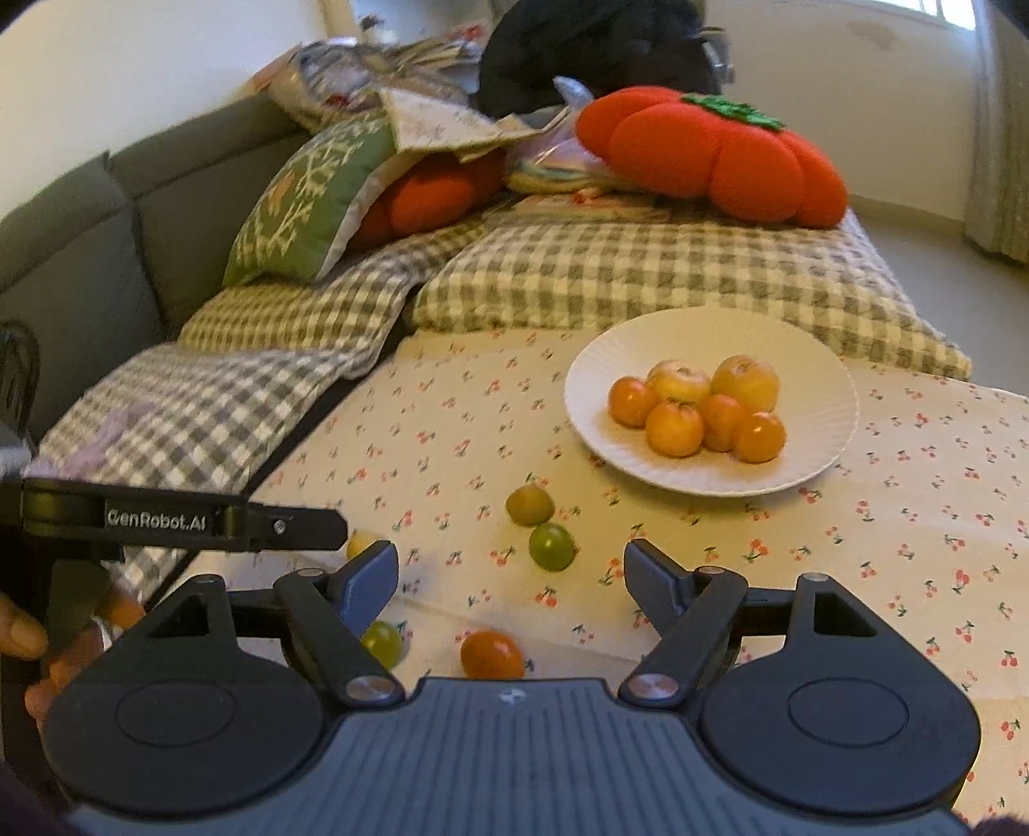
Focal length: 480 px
Prompt: What's the grasp width for the bright green fruit at (550, 546) (cm)? Reply in plain English.
Response: Something like 3.1cm.

Prompt: What's the distance from my viewpoint to the green pillow at (309, 199) (cm)? Reply in plain English.
Response: Somewhere near 53.6cm.

Prompt: From this vantage point, how far off is the olive-green fruit at (530, 504) (cm)? Reply in plain English.
Response: About 30.2cm from the camera.

Prompt: Tell which is farther away: the white ribbed plate at (817, 380) or the cherry-print cloth at (901, 514). Reply in plain English.
Response: The more distant is the white ribbed plate.

